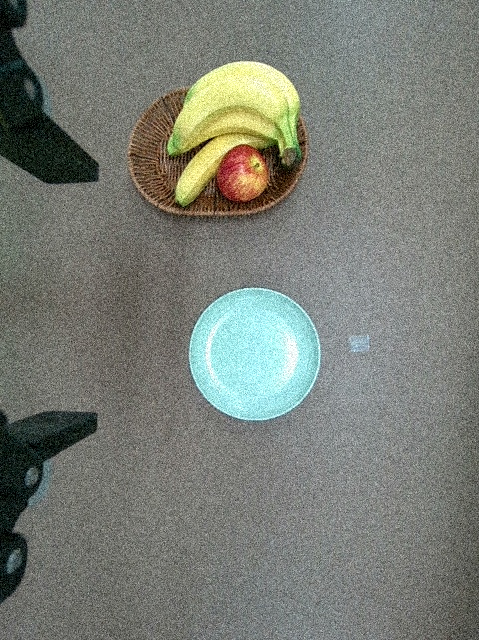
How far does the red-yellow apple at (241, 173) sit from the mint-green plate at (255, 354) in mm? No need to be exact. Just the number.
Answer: 266
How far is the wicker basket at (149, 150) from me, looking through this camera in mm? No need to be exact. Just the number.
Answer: 625
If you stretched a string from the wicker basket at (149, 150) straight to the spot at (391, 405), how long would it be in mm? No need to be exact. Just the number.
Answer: 553
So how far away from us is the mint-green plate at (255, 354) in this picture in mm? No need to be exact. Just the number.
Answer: 598
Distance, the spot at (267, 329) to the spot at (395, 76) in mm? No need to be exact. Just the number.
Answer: 444
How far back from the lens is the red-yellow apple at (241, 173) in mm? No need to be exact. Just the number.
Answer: 549
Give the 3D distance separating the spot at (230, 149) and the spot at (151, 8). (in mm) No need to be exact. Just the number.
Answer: 317
